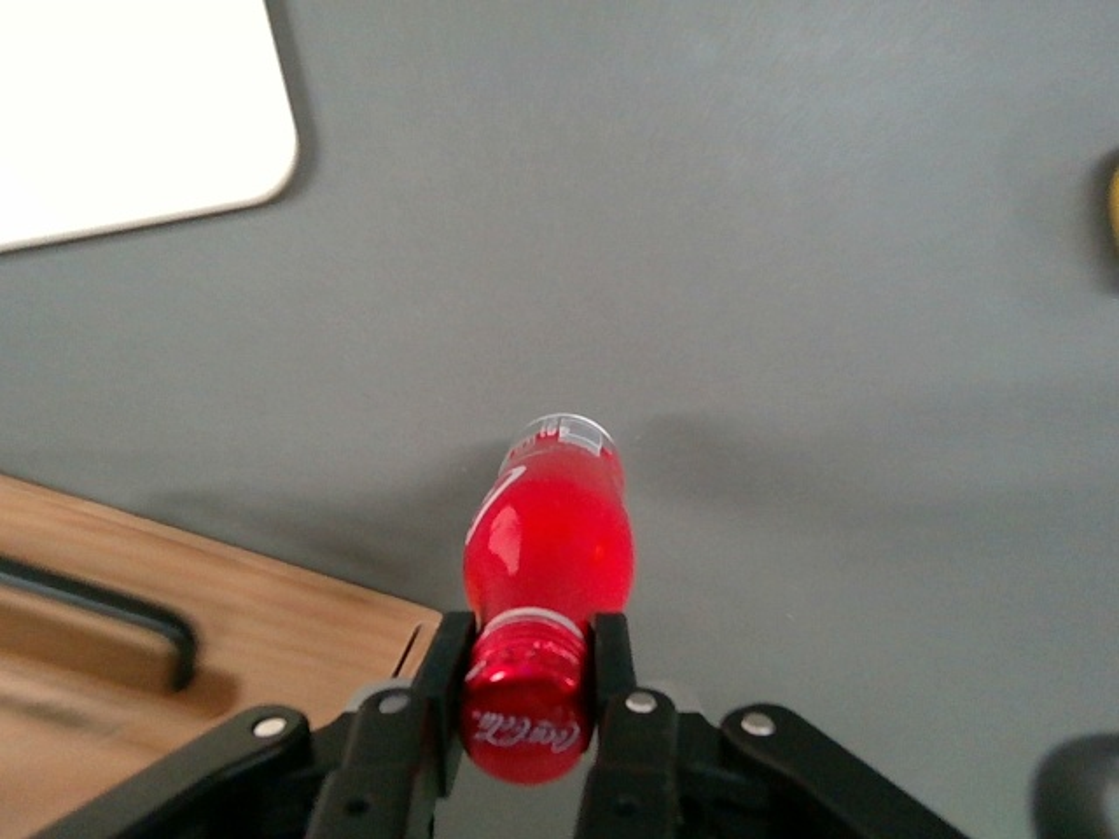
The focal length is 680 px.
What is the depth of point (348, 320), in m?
0.39
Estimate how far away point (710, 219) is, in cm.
37.7
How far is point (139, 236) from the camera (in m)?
0.38
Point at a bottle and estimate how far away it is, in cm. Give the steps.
Location: (549, 542)
Edges: (468, 597), (625, 601)
Size in the image = √((625 − 468)² + (601 − 597)²) = 157 px
Actual size ≈ 4.2 cm
Depth = focal length × actual size / size in the image = 680 × 4.2 / 157 = 18.2 cm
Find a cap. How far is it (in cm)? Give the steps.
Location: (527, 724)
Edges: (526, 609), (526, 783)
Size in the image = 783 − 609 = 174 px
Actual size ≈ 3.3 cm
Depth = focal length × actual size / size in the image = 680 × 3.3 / 174 = 12.9 cm
